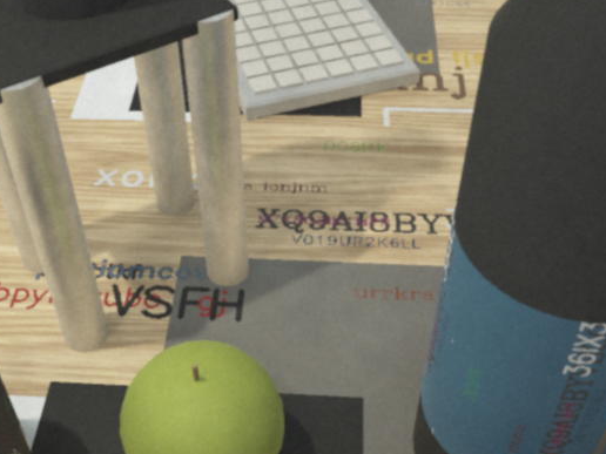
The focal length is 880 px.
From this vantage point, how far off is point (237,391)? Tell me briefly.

I'd say 37.9 cm.

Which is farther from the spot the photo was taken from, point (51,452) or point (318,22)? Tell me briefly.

Farther: point (318,22)

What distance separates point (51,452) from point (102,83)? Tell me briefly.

Straight line: 30.6 cm.

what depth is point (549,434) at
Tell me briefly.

It's about 34.5 cm away.

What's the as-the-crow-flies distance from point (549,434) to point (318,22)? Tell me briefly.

Roughly 40.9 cm in a straight line.

